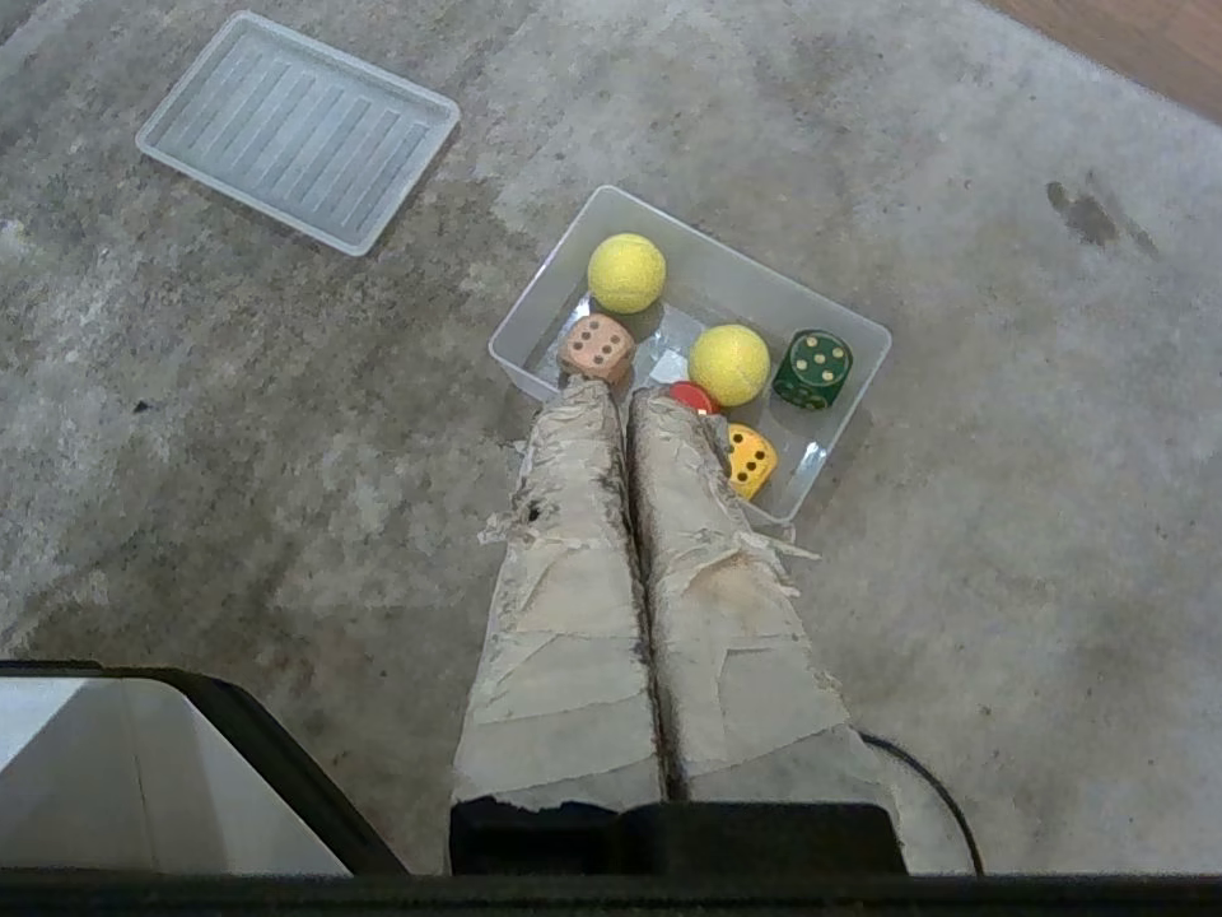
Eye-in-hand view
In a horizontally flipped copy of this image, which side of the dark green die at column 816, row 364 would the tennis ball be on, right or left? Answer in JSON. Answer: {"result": "right"}
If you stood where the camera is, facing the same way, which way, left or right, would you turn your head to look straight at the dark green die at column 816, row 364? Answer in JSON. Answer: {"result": "right"}
